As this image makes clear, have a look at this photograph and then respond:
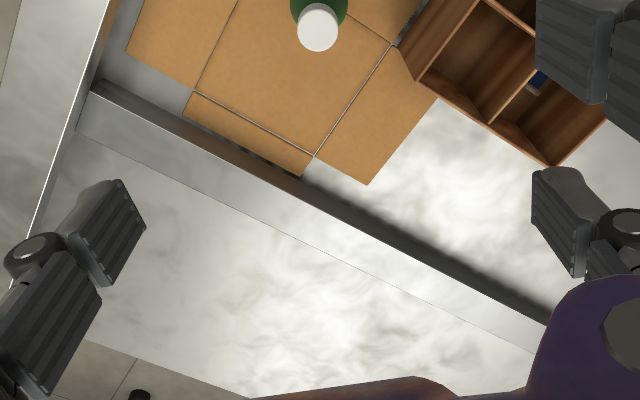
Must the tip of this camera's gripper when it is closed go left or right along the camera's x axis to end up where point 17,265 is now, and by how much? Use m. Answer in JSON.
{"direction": "left", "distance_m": 0.077}

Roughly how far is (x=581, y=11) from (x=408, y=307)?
562mm

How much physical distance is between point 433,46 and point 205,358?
55.1 cm

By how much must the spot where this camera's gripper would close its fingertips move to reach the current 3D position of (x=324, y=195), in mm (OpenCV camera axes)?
(4, 6, 376)

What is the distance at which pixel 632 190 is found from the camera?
0.522 m

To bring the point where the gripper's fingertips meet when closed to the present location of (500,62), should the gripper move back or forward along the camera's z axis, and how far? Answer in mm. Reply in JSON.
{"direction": "forward", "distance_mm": 254}

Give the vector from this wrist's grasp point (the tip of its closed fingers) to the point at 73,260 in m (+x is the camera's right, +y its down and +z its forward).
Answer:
(-0.065, 0.027, -0.027)

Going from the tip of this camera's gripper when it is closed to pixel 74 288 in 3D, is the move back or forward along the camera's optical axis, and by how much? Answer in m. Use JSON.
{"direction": "back", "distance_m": 0.028}

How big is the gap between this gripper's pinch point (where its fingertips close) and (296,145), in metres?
0.350

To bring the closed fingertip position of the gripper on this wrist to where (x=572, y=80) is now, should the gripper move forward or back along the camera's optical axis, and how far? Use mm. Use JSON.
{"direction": "back", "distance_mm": 39}

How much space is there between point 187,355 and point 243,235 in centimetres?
24.7

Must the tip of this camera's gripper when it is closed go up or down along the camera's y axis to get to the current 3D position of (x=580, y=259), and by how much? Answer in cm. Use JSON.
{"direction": "down", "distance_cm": 2.8}

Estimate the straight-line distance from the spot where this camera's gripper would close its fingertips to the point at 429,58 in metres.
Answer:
0.234

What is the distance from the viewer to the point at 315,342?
66.6 centimetres

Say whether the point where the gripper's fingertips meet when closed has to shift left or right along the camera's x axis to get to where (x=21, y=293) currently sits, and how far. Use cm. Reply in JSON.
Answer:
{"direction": "left", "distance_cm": 7.0}

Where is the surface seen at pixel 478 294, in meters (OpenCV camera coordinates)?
(0.193, 0.115, 0.564)

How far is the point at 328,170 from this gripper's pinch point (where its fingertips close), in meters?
0.363

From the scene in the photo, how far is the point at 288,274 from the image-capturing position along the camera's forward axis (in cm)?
59.4

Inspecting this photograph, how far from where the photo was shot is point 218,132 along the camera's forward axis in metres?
0.480

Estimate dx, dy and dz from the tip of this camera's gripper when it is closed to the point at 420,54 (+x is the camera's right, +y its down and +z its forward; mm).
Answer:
(79, -104, 220)
